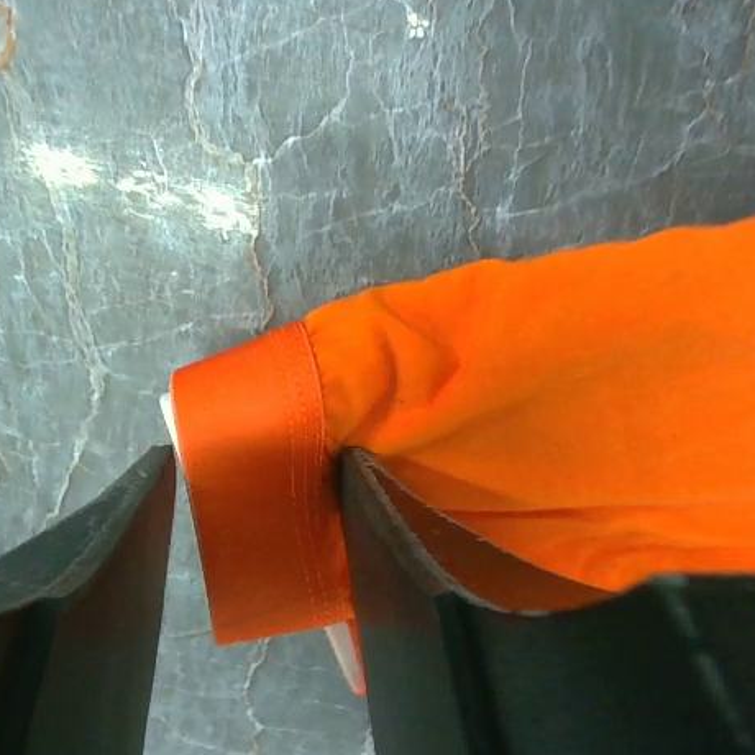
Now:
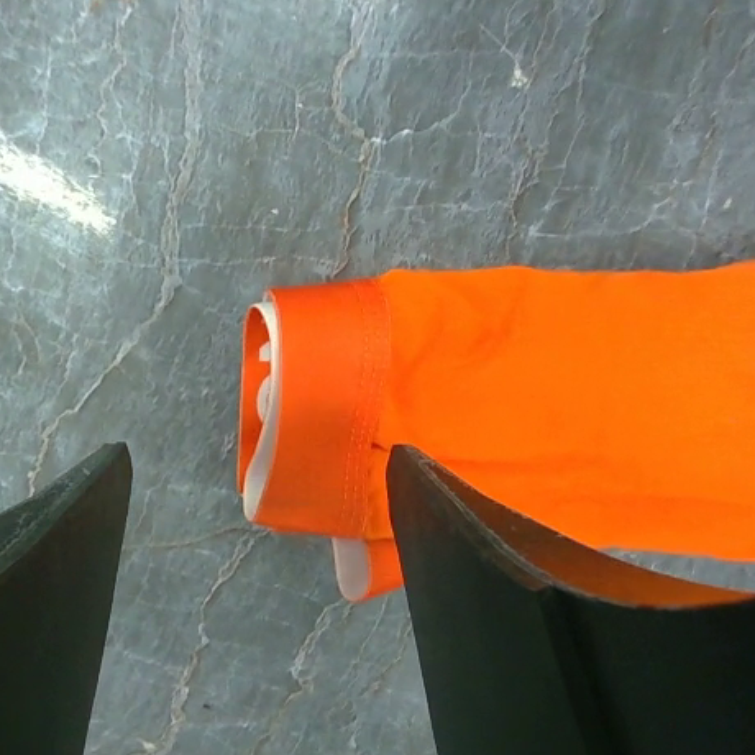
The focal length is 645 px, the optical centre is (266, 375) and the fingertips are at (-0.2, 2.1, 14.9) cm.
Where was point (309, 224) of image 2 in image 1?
[216, 277]
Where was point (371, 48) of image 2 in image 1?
[217, 56]
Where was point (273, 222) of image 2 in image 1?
[176, 285]
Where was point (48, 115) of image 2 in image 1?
out of view
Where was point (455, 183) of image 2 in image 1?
[374, 182]
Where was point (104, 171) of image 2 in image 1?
out of view
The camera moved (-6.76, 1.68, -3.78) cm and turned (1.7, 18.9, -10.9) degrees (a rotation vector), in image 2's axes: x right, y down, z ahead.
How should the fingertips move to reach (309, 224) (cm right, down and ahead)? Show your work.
In image 1: (216, 277)
Lens distortion: small
Without the rotation = (216, 277) rotated by (-1.7, -18.9, 10.9) degrees = (10, 260)
Shift in x = 10 - 309 = -299 px
Pixels from centre = 10 - 266 = -256 px
Depth = (focal length * move right - pixels from centre * move ahead) / shift = (645 * (-6.76) - (-256) * (-3.78)) / (-299) = (-4360.2 - 967.68) / (-299) = -5327.88 / (-299) = 17.8 cm
Right of the camera = (x - centre x) * depth / focal length = (309 - 266) * 17.8 / 645 = 1.2 cm
Down from the camera = (y - centre y) * depth / focal length = (224 - 375) * 17.8 / 645 = -4.2 cm
Offset = (right, down, depth) - fingertips = (1.2, -4.2, 17.8) - (-0.2, 2.1, 14.9) = (1.4, -6.3, 2.9) cm
Would closing now pinch that exact spot? no
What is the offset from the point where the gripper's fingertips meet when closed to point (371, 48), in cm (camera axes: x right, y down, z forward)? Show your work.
In image 1: (217, 56)
Lens distortion: small
Without the rotation = (217, 56) rotated by (-1.7, -18.9, 10.9) degrees = (59, 35)
Shift in x = 59 - 371 = -312 px
Pixels from centre = 59 - 266 = -207 px
Depth = (focal length * move right - pixels from centre * move ahead) / shift = (645 * (-6.76) - (-207) * (-3.78)) / (-312) = (-4360.2 - 782.46) / (-312) = -5142.66 / (-312) = 16.5 cm
Right of the camera = (x - centre x) * depth / focal length = (371 - 266) * 16.5 / 645 = 2.7 cm
Down from the camera = (y - centre y) * depth / focal length = (48 - 375) * 16.5 / 645 = -8.4 cm
Offset = (right, down, depth) - fingertips = (2.7, -8.4, 16.5) - (-0.2, 2.1, 14.9) = (2.9, -10.5, 1.6) cm
Would closing now pinch that exact spot? no
